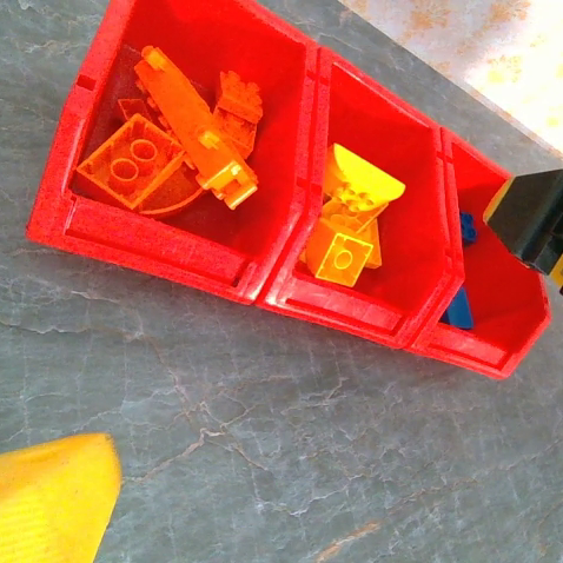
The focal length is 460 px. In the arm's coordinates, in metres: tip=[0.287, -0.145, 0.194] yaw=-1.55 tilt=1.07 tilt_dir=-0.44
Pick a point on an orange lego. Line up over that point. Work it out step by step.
Orange lego: pixel (225, 173)
Going straight down, the gripper lands at: (108, 487)
Error right in the picture ≈ 0.012 m
Error up in the picture ≈ 0.151 m
Picture right, in the arm's axes = (cos(yaw), sin(yaw)) = (cos(-1.55), sin(-1.55)) = (0.021, -1.000)
Picture up, in the arm's axes = (-sin(yaw), cos(yaw)) = (1.000, 0.021)
Move = error right × picture right + error up × picture up = 0.012 × (0.021, -1.000) + 0.151 × (1.000, 0.021) = (0.151, -0.009) m
Goal = tip + move = (0.287, -0.145) + (0.151, -0.009) = (0.438, -0.154) m
Distance to move = √(0.151² + (-0.009)²) = 0.151 m
Lined up to begin with (within 0.02 m)? 0.151 ≥ 0.02, so no
